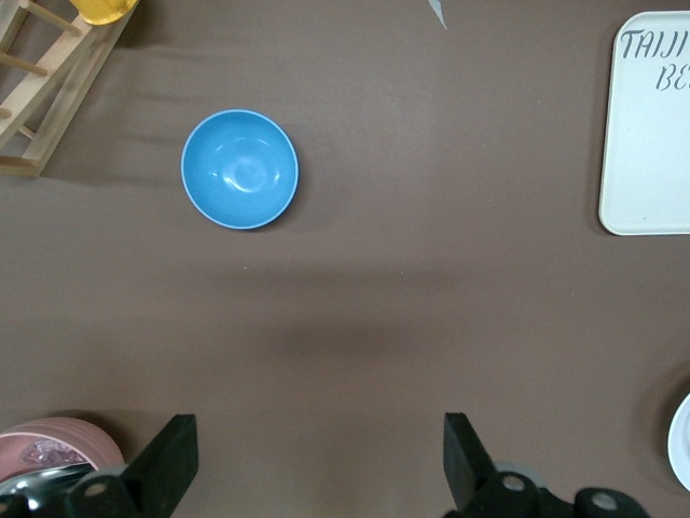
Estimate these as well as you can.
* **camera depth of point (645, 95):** 52 centimetres
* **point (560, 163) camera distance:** 53 centimetres
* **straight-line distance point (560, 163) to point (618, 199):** 9 centimetres
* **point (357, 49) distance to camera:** 50 centimetres
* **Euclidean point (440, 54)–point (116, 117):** 41 centimetres
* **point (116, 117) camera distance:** 52 centimetres
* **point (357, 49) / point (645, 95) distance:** 36 centimetres
